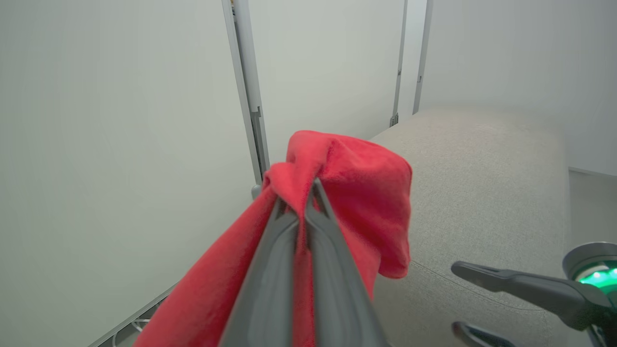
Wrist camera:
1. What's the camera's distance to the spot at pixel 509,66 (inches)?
38.1in
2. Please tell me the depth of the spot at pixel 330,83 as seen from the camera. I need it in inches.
37.7in
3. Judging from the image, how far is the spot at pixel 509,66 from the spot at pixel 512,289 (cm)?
121.9cm
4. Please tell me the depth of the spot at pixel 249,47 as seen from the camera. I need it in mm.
662mm
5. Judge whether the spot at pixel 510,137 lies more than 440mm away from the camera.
yes
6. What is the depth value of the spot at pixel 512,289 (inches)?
5.4in
